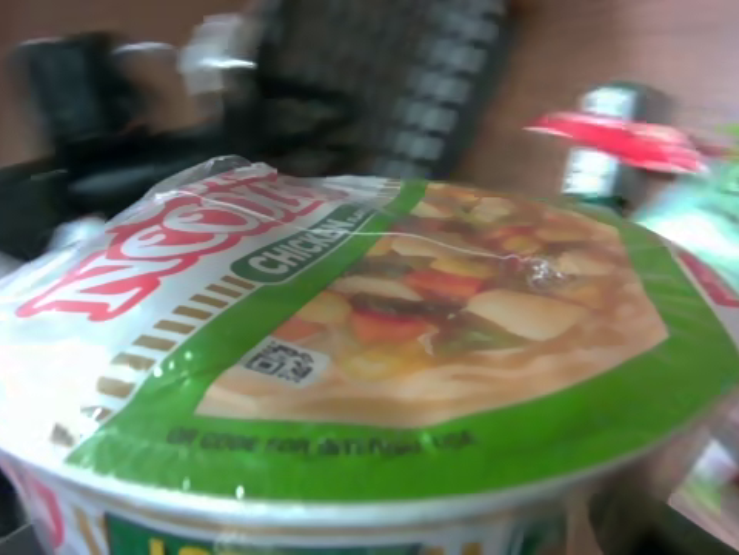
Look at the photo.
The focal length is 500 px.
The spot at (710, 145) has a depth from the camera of 31.9 cm.
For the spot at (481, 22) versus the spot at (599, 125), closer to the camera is the spot at (599, 125).
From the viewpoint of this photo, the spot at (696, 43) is 34.8 cm away.
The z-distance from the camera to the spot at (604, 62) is 43.2 cm.
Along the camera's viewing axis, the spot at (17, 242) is 33.1 cm out.
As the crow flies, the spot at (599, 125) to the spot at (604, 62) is 10.5 cm.
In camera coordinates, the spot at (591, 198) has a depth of 36.5 cm.
